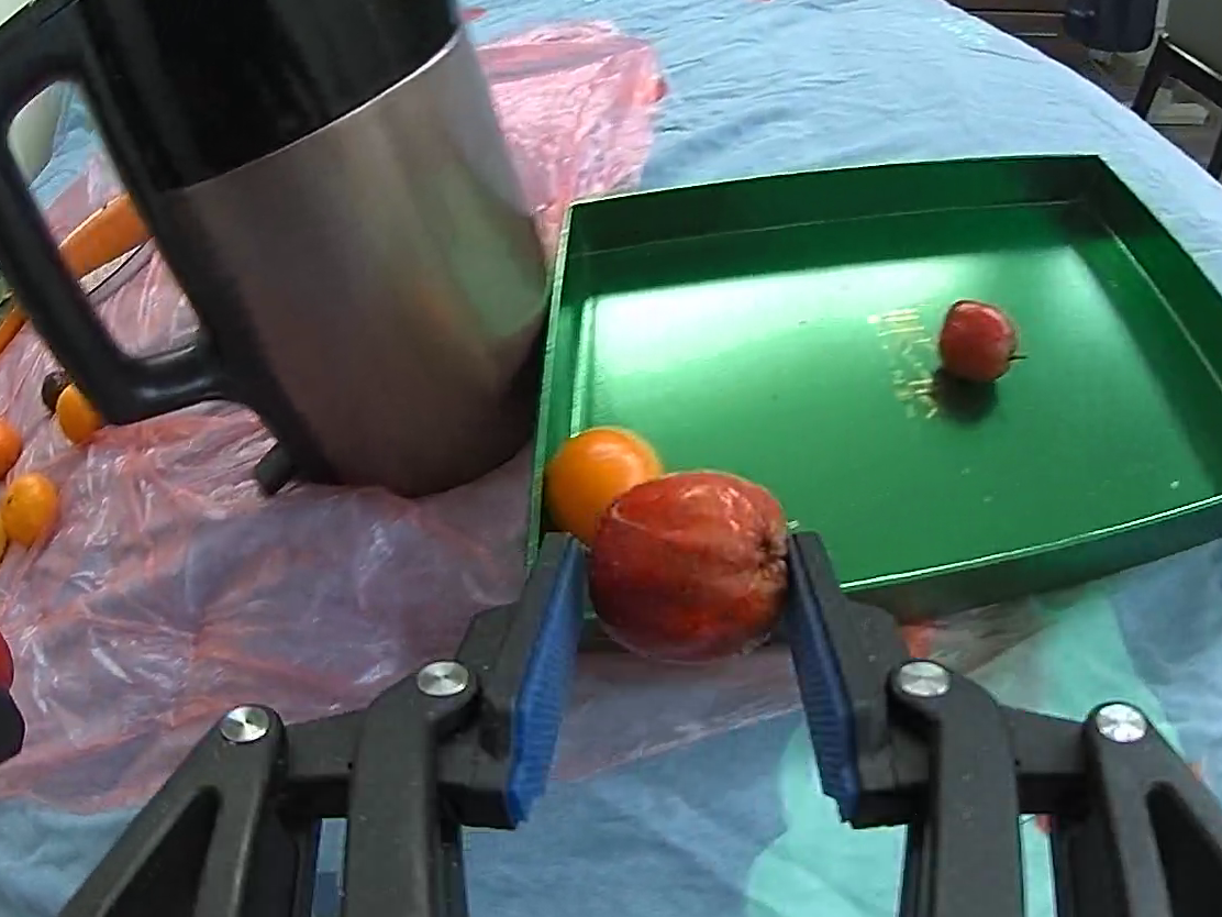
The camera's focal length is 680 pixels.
Q: Cropping steadily from the right border, which object starts losing pixels first: the red apple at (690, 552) or the kettle?
A: the red apple
Q: Measuring each object's horizontal distance from the right edge of the image, which is closer, the red apple or the kettle?
A: the red apple
